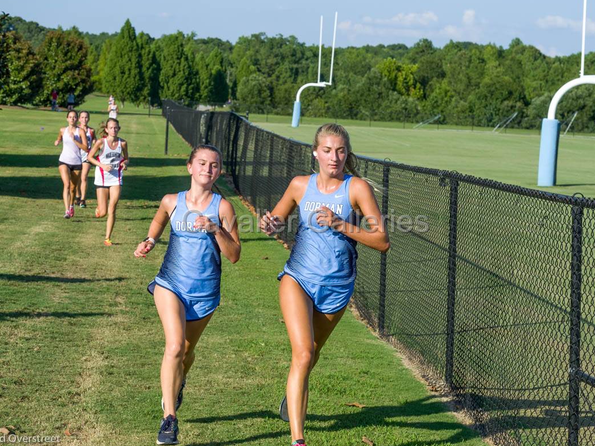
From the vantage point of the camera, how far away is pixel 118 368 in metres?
6.92

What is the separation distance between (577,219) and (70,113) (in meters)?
11.7

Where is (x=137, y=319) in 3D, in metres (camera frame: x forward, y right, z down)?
(8.63, -1.65, 0.99)

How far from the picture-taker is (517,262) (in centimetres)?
657

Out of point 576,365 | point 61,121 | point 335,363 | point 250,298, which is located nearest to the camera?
point 576,365

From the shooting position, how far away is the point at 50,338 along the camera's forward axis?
7664mm

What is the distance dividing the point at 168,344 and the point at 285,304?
767 mm

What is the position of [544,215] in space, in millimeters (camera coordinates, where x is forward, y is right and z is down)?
(5877, 1744, -52)

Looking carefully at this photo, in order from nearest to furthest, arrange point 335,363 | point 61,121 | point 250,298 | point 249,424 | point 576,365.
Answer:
point 576,365 → point 249,424 → point 335,363 → point 250,298 → point 61,121

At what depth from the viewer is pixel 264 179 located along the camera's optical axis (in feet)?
57.0

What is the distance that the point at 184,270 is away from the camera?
210 inches

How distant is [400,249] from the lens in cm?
886

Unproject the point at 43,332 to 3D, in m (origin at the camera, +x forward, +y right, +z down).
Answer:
(7.82, -2.36, 1.02)

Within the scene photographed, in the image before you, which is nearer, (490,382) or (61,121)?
(490,382)

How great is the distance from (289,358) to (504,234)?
2.22 m

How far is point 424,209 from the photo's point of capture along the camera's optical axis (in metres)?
8.38

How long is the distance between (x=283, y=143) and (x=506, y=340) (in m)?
9.70

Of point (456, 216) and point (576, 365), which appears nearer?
point (576, 365)

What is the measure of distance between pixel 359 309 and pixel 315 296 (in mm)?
4893

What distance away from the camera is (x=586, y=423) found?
231 inches

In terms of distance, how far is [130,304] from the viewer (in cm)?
929

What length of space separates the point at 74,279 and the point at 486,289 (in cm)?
559
